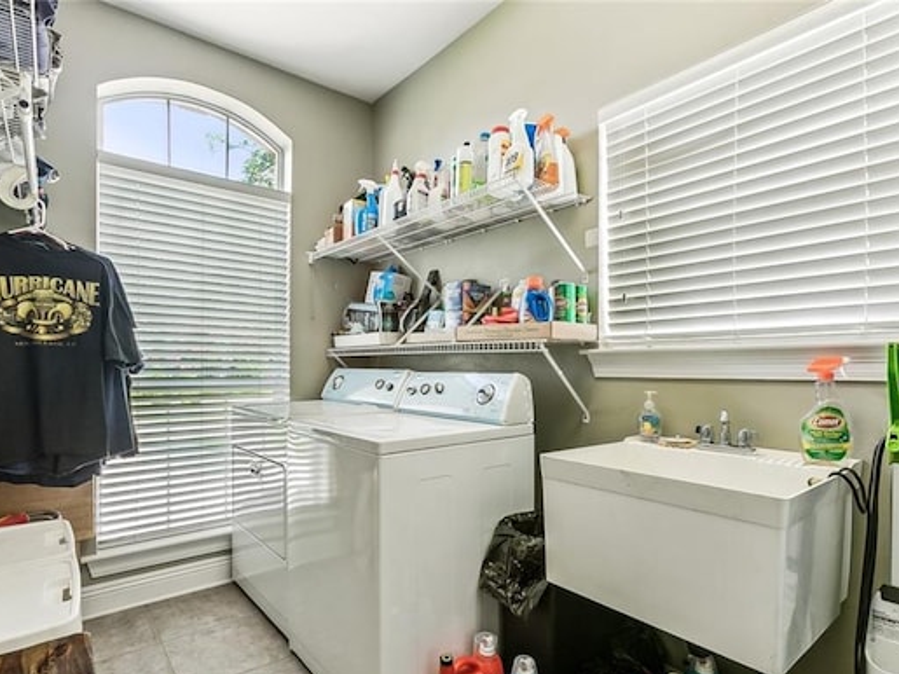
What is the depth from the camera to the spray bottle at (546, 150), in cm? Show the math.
Edges: (545, 115), (547, 187)
Real size across the line of sight ≈ 27.4 cm
Size in the image = sqrt((547 - 545)^2 + (187 - 115)^2) = 72 px
Focal length ≈ 490 px
Depth = focal length * real size / size in the image = 490 * 27.4 / 72 = 186.5 cm
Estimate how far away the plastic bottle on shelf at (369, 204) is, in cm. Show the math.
Edges: (365, 178), (363, 234)
Real size across the line of sight ≈ 29.4 cm
Size in the image = sqrt((365 - 363)^2 + (234 - 178)^2) = 56 px
Depth = focal length * real size / size in the image = 490 * 29.4 / 56 = 257.2 cm
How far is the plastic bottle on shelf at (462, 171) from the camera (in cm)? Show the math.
Edges: (464, 141), (463, 193)
Real size across the line of sight ≈ 21.9 cm
Size in the image = sqrt((464 - 463)^2 + (193 - 141)^2) = 52 px
Depth = focal length * real size / size in the image = 490 * 21.9 / 52 = 206.4 cm
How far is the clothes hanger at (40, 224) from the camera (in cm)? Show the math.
Edges: (31, 208), (71, 248)
Real size across the line of sight ≈ 22.6 cm
Size in the image = sqrt((71 - 31)^2 + (248 - 208)^2) = 57 px
Depth = focal length * real size / size in the image = 490 * 22.6 / 57 = 194.3 cm
